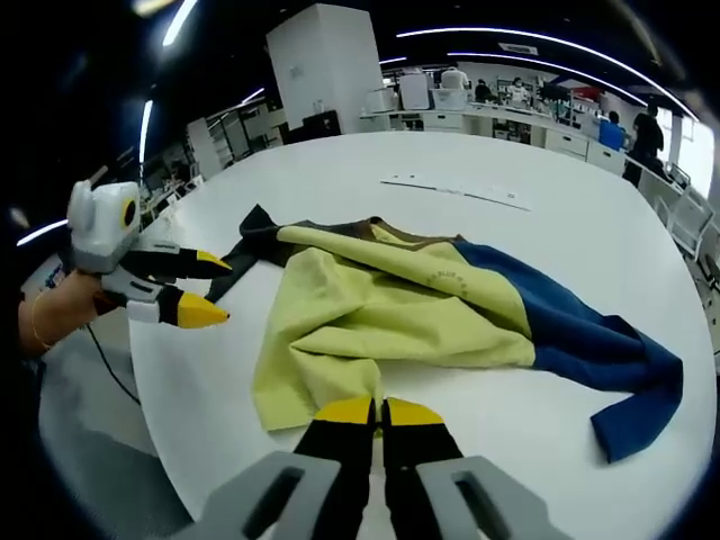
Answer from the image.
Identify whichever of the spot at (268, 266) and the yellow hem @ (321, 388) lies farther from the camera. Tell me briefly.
The spot at (268, 266), it's more distant.
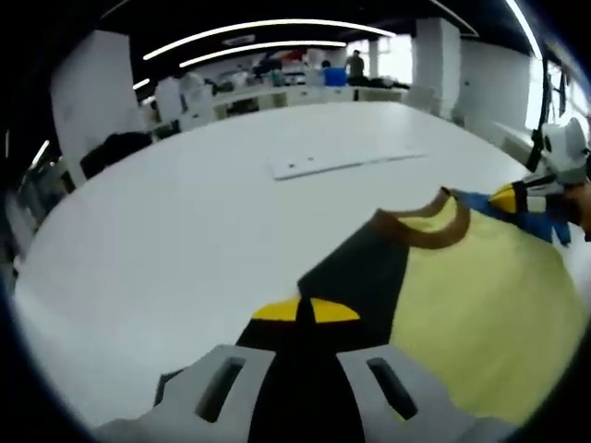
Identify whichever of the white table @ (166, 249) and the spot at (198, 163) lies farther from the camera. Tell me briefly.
The spot at (198, 163), it's more distant.
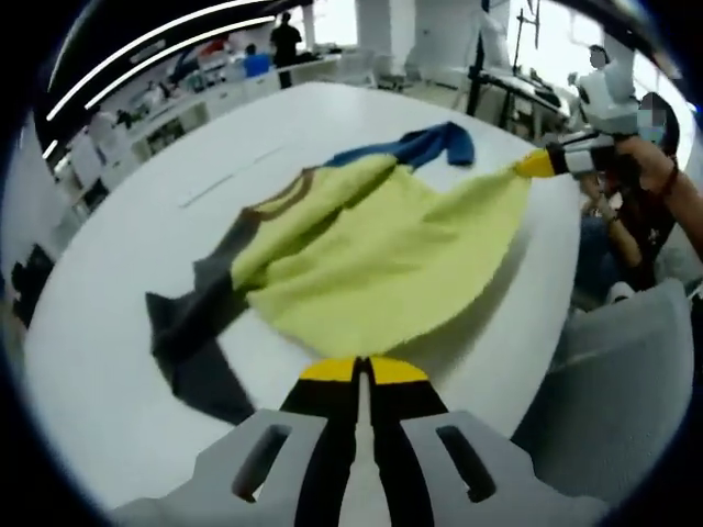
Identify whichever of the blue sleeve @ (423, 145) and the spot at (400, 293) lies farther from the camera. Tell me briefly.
The blue sleeve @ (423, 145), it's more distant.
